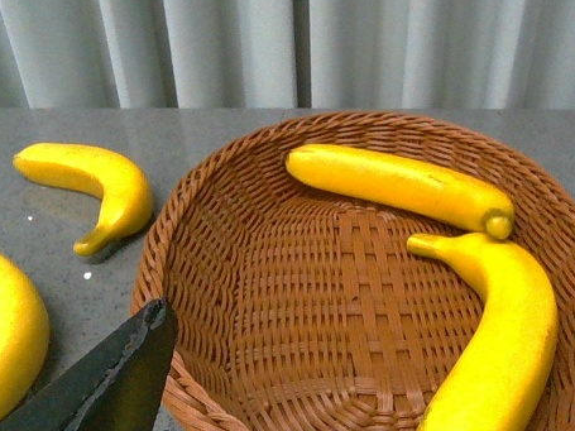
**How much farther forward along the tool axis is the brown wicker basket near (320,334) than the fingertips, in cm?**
14.0 cm.

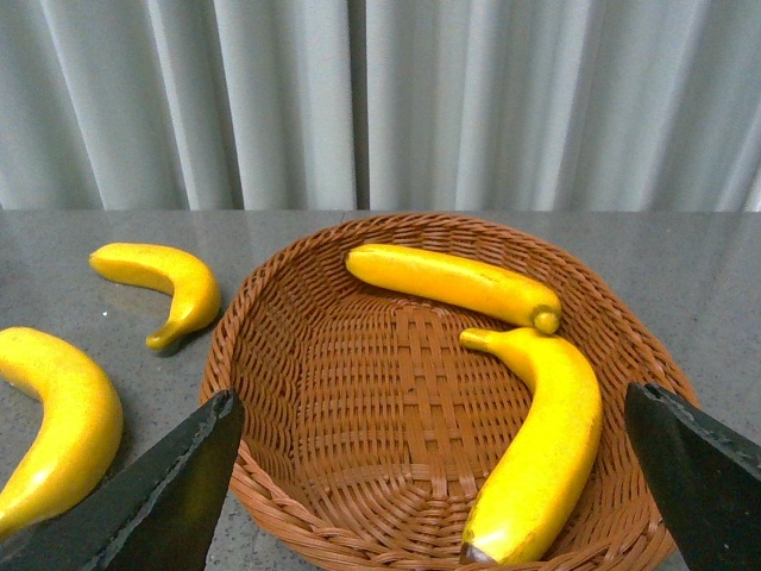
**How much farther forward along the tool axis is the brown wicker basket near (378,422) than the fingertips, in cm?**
13.9 cm.

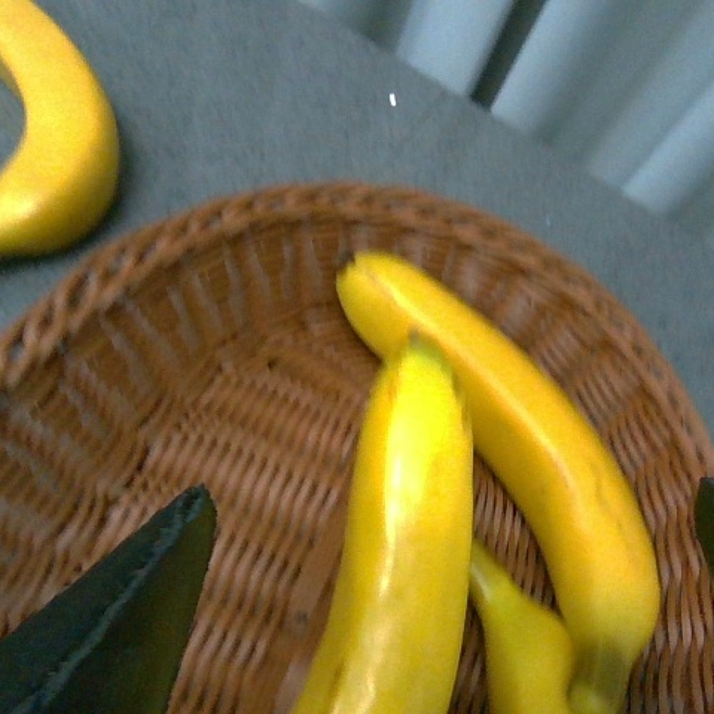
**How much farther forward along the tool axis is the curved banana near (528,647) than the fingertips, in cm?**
4.9 cm.

